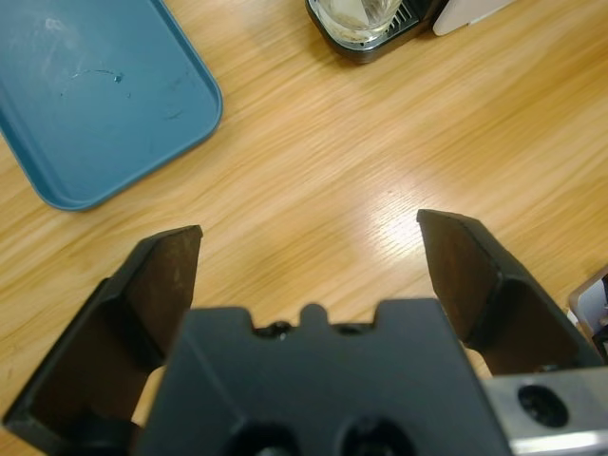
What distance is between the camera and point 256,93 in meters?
0.245

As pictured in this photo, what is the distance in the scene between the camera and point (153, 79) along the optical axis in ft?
0.779

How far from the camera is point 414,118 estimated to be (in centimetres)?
25.6

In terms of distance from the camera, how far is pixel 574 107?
0.268 metres

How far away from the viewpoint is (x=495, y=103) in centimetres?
26.2

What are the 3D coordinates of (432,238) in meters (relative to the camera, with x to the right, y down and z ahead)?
(0.048, -0.003, 0.110)

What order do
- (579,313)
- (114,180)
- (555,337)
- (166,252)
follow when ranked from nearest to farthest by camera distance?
(555,337)
(166,252)
(114,180)
(579,313)

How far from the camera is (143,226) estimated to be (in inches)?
9.28

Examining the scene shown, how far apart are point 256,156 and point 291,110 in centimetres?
5.1

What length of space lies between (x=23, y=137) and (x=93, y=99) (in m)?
0.068

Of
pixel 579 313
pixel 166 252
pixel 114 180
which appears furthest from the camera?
pixel 579 313

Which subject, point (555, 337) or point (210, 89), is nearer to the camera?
point (555, 337)

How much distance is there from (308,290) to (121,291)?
7.15 inches

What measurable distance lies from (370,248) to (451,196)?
0.089m

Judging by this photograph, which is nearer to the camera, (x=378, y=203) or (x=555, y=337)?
(x=555, y=337)

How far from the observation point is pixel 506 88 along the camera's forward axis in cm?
26.3

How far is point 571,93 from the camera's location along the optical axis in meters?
0.268

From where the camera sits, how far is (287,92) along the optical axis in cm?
24.7

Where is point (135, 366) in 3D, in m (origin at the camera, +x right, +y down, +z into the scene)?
(-0.050, 0.034, 0.080)

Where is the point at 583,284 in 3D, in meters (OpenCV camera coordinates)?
(0.262, 0.037, 0.265)

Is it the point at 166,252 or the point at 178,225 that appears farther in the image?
the point at 178,225

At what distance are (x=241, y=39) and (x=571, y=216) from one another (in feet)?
1.133
